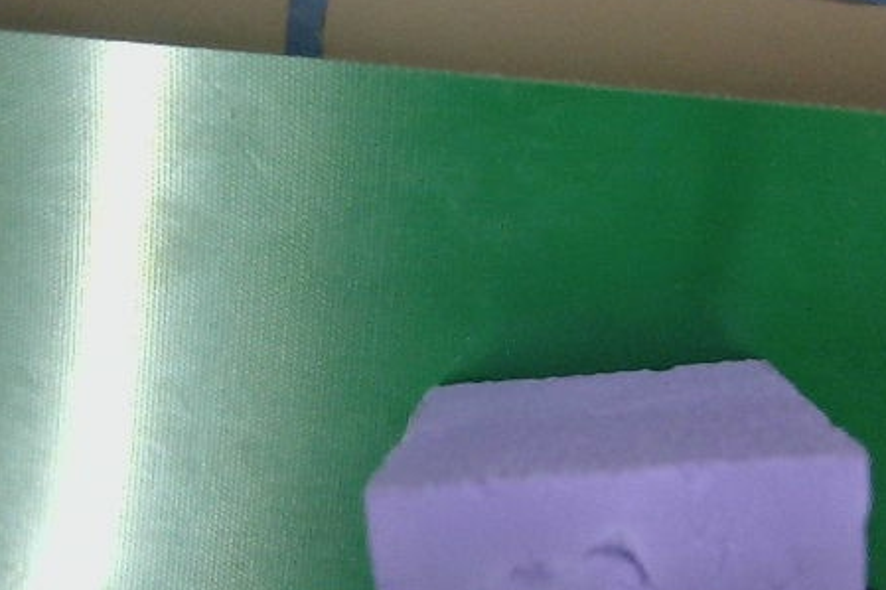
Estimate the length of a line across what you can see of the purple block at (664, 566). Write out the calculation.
Physical size ≈ 6.6 cm
Endpoints: (373, 574), (866, 562)
Size in pixels = √((866 − 373)² + (574 − 562)²) = 493 px
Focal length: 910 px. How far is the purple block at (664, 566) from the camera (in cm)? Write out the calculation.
Depth = focal length × physical size / size in pixels = 910 × 6.6 / 493 = 12.2 cm
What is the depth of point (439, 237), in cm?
16.7
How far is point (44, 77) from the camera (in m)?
0.170
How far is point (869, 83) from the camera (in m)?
0.221
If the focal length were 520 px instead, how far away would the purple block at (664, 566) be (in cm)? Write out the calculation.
Depth = focal length × physical size / size in pixels = 520 × 6.6 / 493 = 7.0 cm
